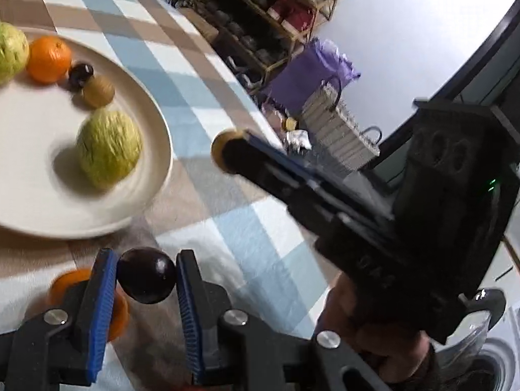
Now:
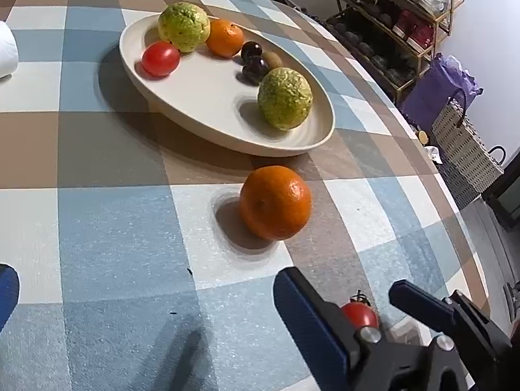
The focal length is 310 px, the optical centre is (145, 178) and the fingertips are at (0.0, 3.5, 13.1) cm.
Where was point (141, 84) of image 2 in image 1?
out of view
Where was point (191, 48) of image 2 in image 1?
[4, 80]
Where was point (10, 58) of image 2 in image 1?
out of view
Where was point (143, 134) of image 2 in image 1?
out of view
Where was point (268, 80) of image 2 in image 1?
[85, 130]
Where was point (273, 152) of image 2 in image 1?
[83, 235]
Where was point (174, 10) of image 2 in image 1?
out of view
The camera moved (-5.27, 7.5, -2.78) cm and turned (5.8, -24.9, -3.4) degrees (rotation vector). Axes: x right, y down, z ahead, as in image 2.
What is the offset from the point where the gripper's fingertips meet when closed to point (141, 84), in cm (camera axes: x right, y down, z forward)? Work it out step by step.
Same point in image 1: out of view, so can't triangulate
Estimated depth ≈ 22.6 cm
Right of the camera ≈ -0.4 cm
Down from the camera ≈ -7.0 cm
Offset = (right, down, depth) − fingertips = (-0.4, -7.0, 22.6) − (0.0, 3.5, 13.1) = (-0.4, -10.5, 9.5) cm
Between the fingers? no
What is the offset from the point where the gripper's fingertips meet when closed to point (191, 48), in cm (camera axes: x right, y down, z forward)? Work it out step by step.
Same point in image 1: (4, 80)
Lens distortion: large, but it mostly cancels out here
With the camera's turn undone = (4, 80) rotated by (-5.8, 24.9, 3.4) degrees = (153, 117)
Shift in y = 117 − 48 = 69 px
Pixels from centre = 117 − 178 = -61 px
Depth = (focal length × move down − pixels from centre × move ahead) / shift = (310 × 7.5 − (-61) × (-2.78)) / 69 = (2325 − 169.58) / 69 = 2155.42 / 69 = 31.2 cm
Right of the camera ≈ 5.0 cm
Down from the camera ≈ -14.1 cm
Offset = (right, down, depth) − fingertips = (5.0, -14.1, 31.2) − (0.0, 3.5, 13.1) = (5.0, -17.6, 18.1) cm
Between the fingers? no
